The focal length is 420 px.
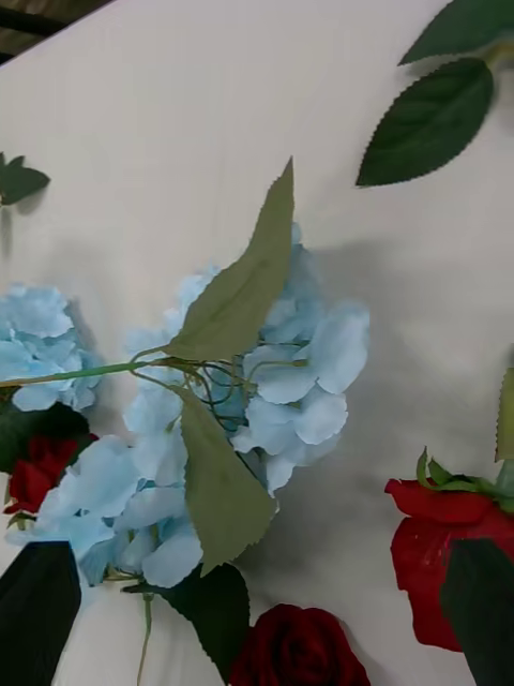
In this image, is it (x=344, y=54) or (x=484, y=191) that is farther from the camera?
(x=344, y=54)

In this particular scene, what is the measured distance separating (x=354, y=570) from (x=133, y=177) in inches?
13.27

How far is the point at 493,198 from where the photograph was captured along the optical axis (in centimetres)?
20.2

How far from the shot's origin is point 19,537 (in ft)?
0.917

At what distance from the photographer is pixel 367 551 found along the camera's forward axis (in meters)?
0.242

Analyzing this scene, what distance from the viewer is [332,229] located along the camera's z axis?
251mm

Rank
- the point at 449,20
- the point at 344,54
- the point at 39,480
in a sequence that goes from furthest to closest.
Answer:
the point at 39,480
the point at 344,54
the point at 449,20

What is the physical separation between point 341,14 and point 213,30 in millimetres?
104

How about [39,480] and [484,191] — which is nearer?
[484,191]

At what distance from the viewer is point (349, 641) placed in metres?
0.250

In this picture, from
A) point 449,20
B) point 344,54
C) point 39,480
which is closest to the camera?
point 449,20

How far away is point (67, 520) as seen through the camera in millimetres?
264

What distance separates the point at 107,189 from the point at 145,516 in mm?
279

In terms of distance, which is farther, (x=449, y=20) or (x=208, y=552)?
(x=208, y=552)

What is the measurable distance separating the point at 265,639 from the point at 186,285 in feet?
0.759

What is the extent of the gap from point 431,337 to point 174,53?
0.292m

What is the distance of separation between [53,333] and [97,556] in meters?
0.191

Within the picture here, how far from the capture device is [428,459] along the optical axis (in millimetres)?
222

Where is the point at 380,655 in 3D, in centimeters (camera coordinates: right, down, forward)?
(7.4, 17.8, 23.9)

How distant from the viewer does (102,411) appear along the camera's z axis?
0.384 metres

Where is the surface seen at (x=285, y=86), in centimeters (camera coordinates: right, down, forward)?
(2.2, -16.6, 26.8)

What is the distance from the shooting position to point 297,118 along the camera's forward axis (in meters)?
0.263

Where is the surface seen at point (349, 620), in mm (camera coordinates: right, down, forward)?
(59, 165, 249)
